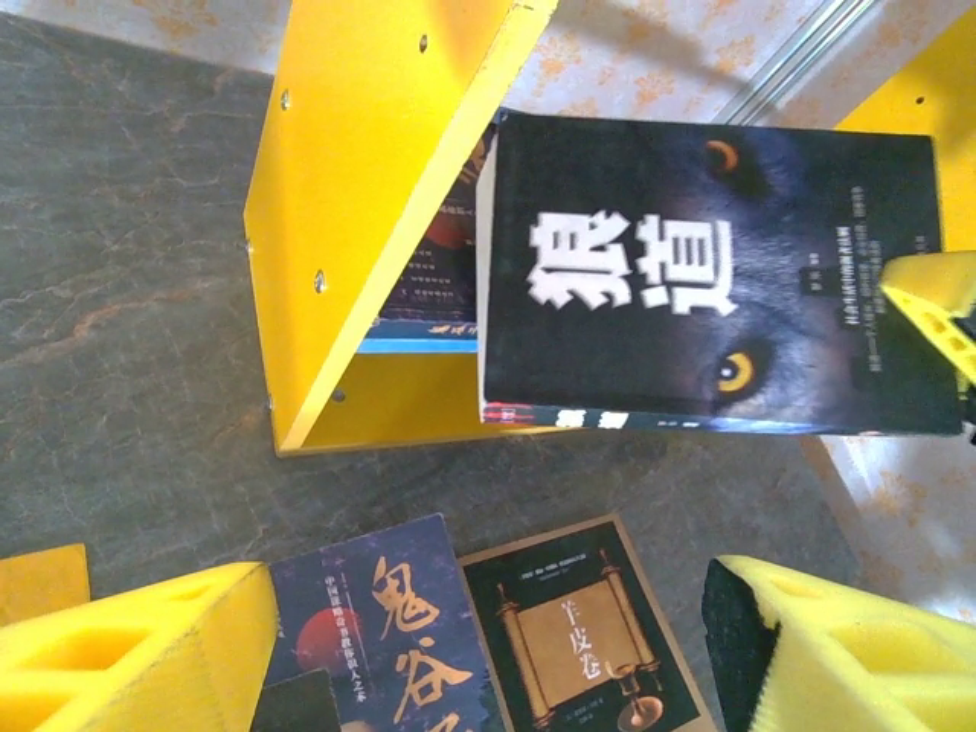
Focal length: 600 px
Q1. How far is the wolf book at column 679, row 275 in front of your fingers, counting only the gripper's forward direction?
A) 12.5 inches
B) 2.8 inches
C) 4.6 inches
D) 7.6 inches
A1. D

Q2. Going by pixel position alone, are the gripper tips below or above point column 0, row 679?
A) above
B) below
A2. A

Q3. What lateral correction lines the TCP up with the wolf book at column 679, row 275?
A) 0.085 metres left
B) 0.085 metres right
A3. B

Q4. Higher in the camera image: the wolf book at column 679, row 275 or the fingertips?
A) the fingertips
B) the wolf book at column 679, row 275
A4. B

